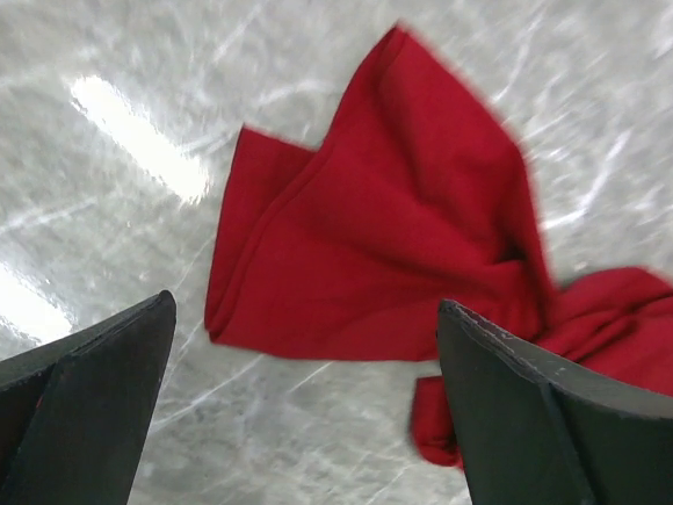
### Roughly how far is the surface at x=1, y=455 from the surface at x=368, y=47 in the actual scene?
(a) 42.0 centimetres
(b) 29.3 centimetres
(b) 29.3 centimetres

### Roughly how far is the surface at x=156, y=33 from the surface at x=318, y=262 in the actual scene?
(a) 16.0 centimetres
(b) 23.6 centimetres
(a) 16.0 centimetres

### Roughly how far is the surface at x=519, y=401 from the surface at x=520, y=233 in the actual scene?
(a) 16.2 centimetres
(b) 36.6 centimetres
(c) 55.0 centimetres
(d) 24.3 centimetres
(d) 24.3 centimetres

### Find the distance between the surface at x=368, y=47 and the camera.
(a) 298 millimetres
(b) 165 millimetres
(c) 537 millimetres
(a) 298 millimetres

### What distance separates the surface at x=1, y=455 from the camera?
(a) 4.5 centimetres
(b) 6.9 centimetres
(b) 6.9 centimetres

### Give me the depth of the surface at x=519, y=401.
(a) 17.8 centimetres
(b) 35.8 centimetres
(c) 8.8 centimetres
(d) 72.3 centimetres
(c) 8.8 centimetres

